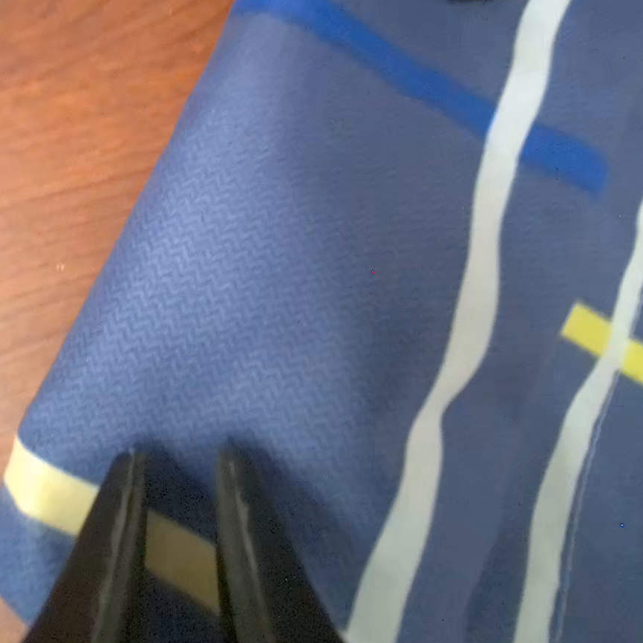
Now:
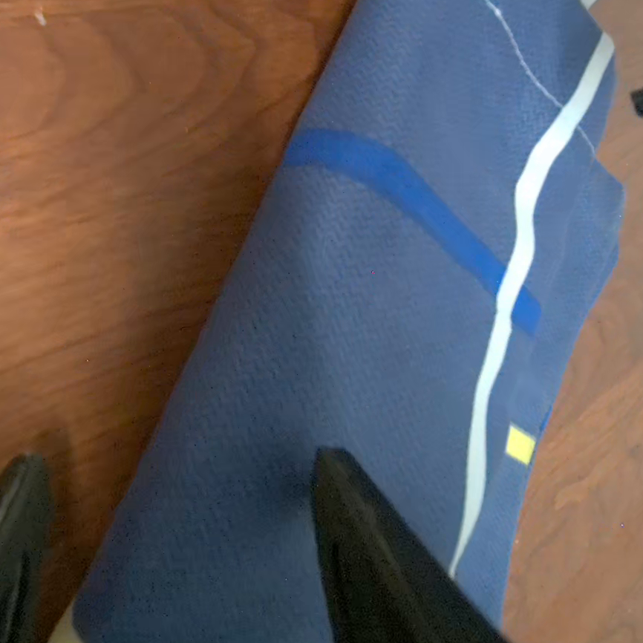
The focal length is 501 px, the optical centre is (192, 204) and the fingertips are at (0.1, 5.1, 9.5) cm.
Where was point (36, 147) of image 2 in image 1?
[37, 33]
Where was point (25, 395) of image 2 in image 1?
[28, 229]
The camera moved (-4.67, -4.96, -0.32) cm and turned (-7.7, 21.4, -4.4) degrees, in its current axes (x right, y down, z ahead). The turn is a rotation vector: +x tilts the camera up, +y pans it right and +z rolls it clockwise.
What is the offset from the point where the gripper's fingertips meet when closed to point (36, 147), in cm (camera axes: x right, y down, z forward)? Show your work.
Match in image 1: (37, 33)
Lens distortion: small
Without the rotation = (37, 33) rotated by (7.7, -21.4, 4.4) degrees = (-207, -120)
Parallax in y = -120 - 147 = -267 px
Pixels from centre = -120 - 204 = -324 px
Depth = (focal length * move down - pixels from centre * move ahead) / parallax = (501 * (-4.96) - (-324) * (-0.32)) / (-267) = (-2484.96 - 103.68) / (-267) = -2588.64 / (-267) = 9.7 cm
Right of the camera = (x - centre x) * depth / focal length = (36 - 192) * 9.7 / 501 = -3.0 cm
Down from the camera = (y - centre y) * depth / focal length = (147 - 204) * 9.7 / 501 = -1.1 cm
From the fingertips = (right, down, depth) - fingertips = (-3.0, -1.1, 9.7) - (0.1, 5.1, 9.5) = (-3.1, -6.2, 0.2) cm
Would the fingertips close on that exact spot? no
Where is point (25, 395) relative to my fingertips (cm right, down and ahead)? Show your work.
Match in image 1: (28, 229)
Lens distortion: small
Without the rotation = (28, 229) rotated by (7.7, -21.4, 4.4) degrees = (-222, 135)
Parallax in y = 135 - 395 = -260 px
Pixels from centre = 135 - 204 = -69 px
Depth = (focal length * move down - pixels from centre * move ahead) / parallax = (501 * (-4.96) - (-69) * (-0.32)) / (-260) = (-2484.96 - 22.08) / (-260) = -2507.04 / (-260) = 9.6 cm
Right of the camera: about -3.2 cm
Down from the camera: about 3.4 cm
From the fingertips = (right, down, depth) - fingertips = (-3.2, 3.4, 9.6) - (0.1, 5.1, 9.5) = (-3.3, -1.7, 0.1) cm
Would the fingertips close on that exact spot? maybe
